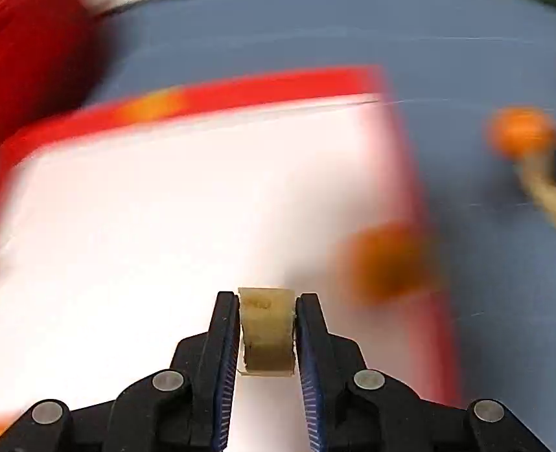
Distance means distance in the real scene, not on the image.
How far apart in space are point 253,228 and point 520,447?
0.166 metres

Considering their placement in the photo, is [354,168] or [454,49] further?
[454,49]

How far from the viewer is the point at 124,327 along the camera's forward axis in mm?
188

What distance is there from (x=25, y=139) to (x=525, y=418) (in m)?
0.345

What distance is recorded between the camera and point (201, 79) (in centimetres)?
26.9

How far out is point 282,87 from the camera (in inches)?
8.79

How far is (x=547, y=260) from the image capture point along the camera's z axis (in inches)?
7.00

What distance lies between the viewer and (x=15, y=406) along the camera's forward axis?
17.0 centimetres

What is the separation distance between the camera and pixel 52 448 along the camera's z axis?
56 millimetres

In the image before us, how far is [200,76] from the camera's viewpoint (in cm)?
27.1

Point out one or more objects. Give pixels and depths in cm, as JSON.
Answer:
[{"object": "orange", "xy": [387, 265], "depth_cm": 15.7}, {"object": "red-rimmed box", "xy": [149, 223], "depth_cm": 21.8}, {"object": "pale yellow fruit chunk", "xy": [267, 330], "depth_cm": 11.3}]

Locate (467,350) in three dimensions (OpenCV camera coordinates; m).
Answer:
(0.087, 0.058, 0.163)

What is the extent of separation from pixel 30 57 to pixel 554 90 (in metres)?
0.376

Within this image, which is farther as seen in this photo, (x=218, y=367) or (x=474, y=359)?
(x=474, y=359)

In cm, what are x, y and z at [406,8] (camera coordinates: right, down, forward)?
(10.7, -17.6, 27.9)

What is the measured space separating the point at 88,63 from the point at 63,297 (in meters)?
0.178

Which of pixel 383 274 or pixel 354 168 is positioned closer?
pixel 383 274

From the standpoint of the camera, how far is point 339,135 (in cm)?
22.8
